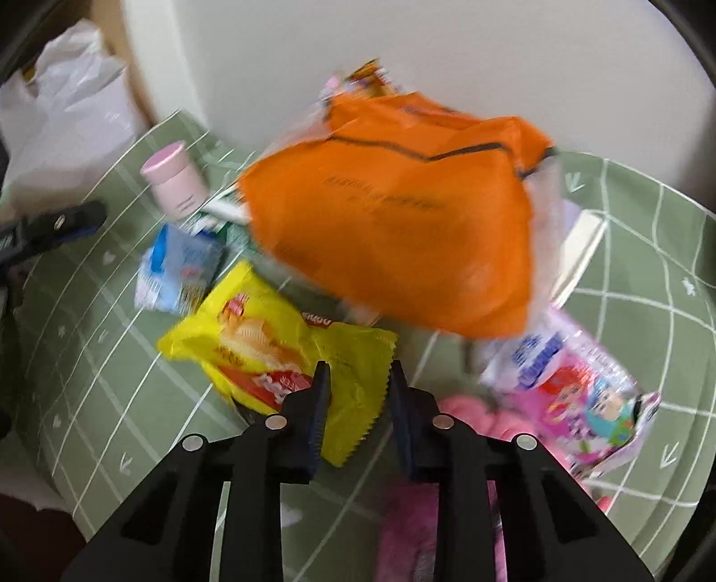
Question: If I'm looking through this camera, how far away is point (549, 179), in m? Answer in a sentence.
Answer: Point (549, 179) appears at a camera distance of 0.08m.

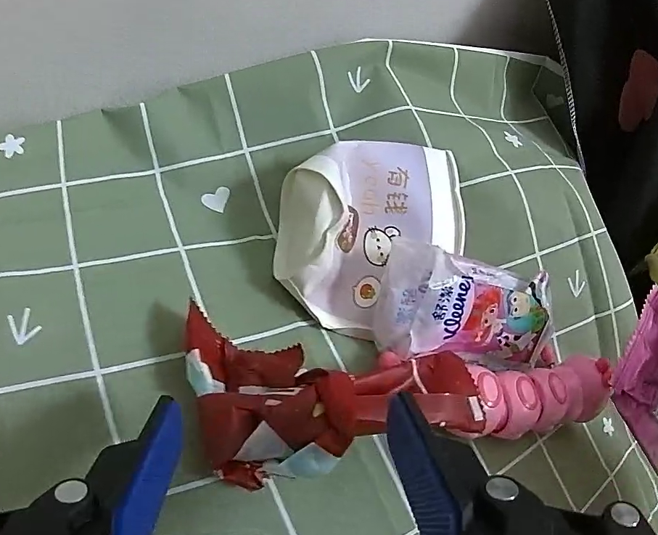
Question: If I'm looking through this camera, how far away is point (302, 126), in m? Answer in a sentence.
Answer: Point (302, 126) appears at a camera distance of 0.23m.

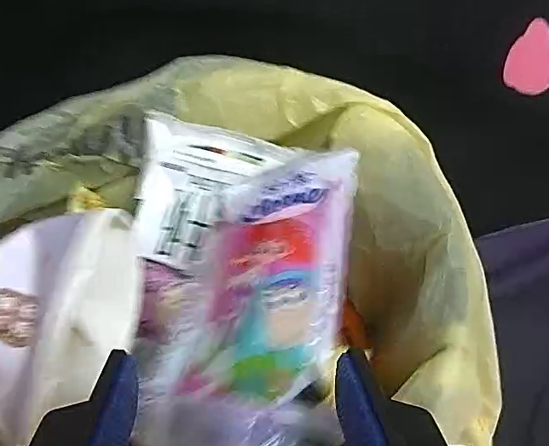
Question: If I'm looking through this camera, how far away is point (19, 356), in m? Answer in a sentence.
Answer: Point (19, 356) appears at a camera distance of 0.17m.

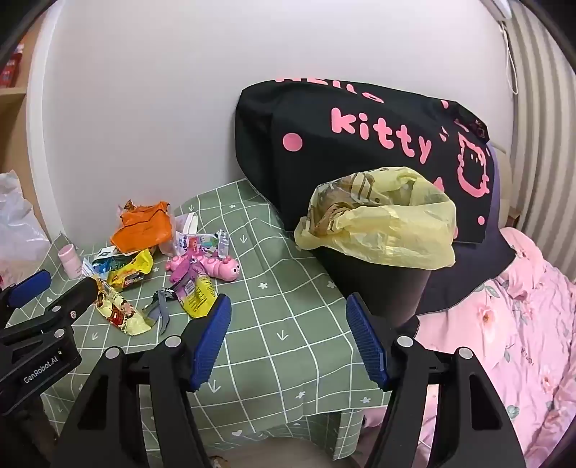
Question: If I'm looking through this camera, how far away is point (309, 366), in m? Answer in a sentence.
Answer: Point (309, 366) appears at a camera distance of 0.23m.

